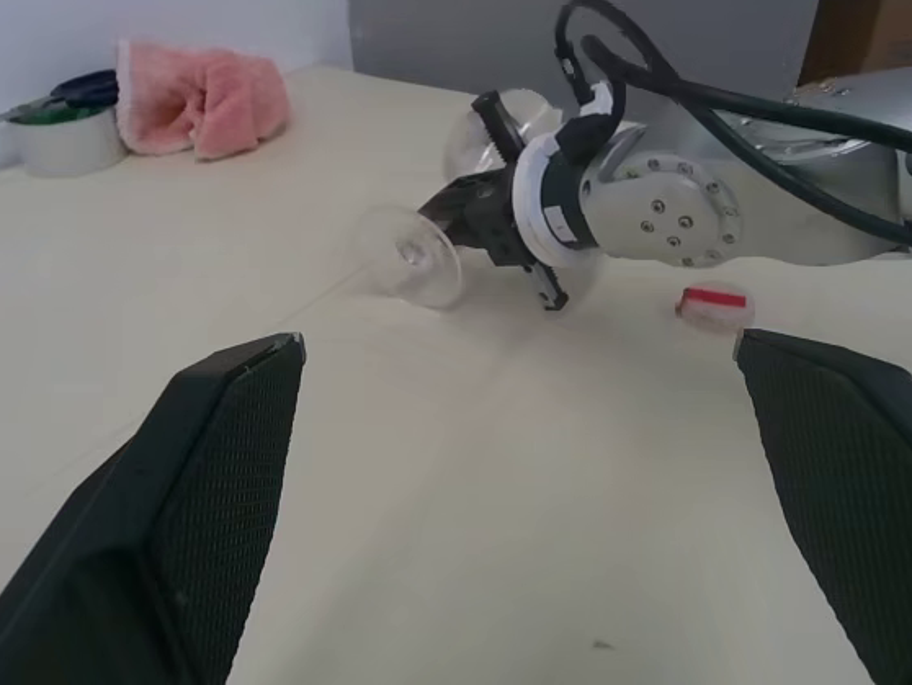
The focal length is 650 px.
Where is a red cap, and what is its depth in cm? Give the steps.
Pixel: (710, 304)
Endpoints: (677, 303), (754, 312)
Apparent size = sqrt((754 - 677)^2 + (312 - 303)^2) = 78 px
Physical size: about 4.1 cm
Depth = focal length * physical size / apparent size = 650 * 4.1 / 78 = 34.2 cm
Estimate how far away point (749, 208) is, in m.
0.233
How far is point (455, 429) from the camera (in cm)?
29.1
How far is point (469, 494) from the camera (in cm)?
26.2
